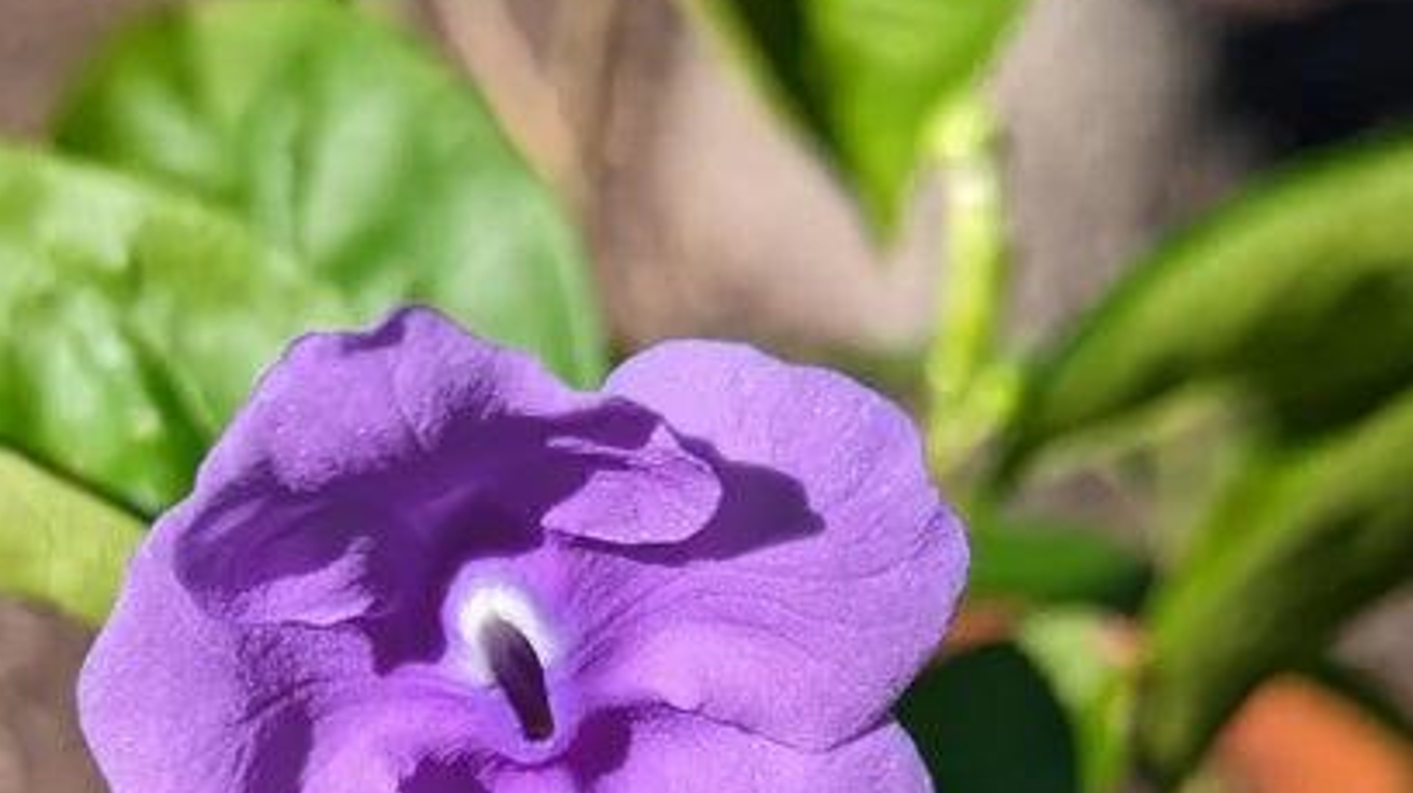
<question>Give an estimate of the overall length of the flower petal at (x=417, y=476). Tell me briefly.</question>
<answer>Around 2.4 cm, longest side.</answer>
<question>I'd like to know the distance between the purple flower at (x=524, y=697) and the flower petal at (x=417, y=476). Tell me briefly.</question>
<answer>Just about 1.6 cm.</answer>
